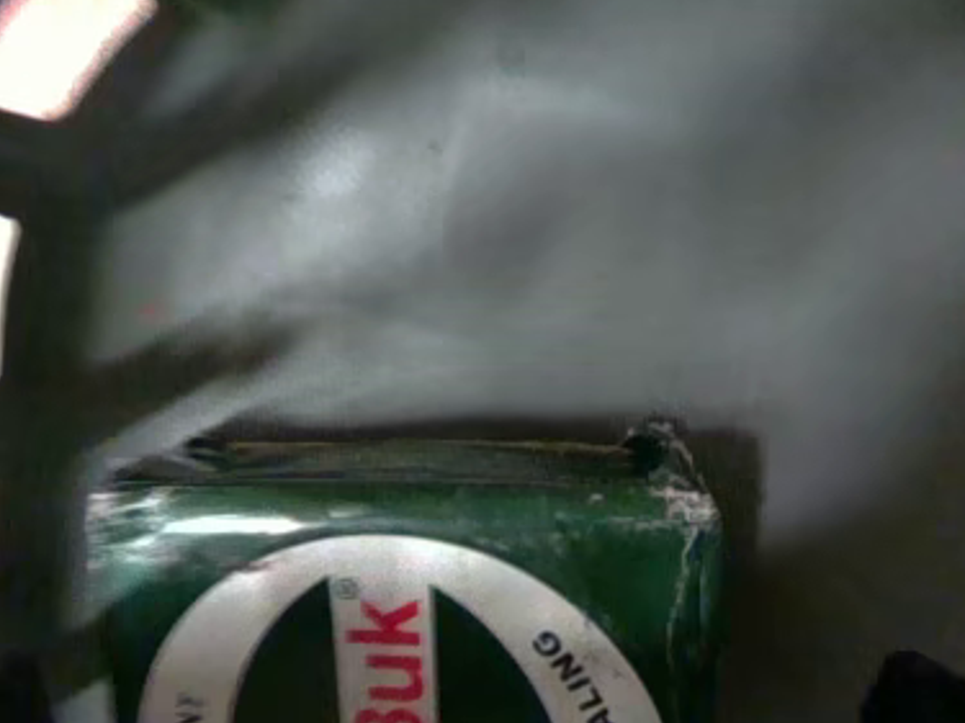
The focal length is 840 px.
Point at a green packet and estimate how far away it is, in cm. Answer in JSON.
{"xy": [410, 626], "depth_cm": 8.1}
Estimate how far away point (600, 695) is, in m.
0.080
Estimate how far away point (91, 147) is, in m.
0.088
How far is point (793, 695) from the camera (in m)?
0.104
